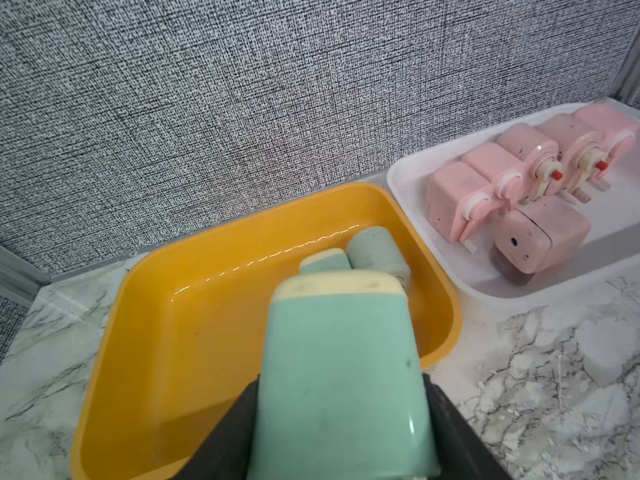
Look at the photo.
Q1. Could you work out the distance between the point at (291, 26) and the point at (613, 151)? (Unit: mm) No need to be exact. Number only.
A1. 463

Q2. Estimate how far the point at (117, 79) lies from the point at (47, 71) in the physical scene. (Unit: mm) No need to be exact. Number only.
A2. 70

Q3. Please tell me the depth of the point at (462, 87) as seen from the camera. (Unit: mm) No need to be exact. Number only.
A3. 486

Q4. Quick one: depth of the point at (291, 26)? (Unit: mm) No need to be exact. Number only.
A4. 390

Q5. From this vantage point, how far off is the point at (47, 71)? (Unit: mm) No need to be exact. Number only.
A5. 362

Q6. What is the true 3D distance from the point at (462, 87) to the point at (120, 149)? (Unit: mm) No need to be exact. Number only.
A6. 591

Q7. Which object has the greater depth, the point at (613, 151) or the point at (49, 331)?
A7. point at (49, 331)

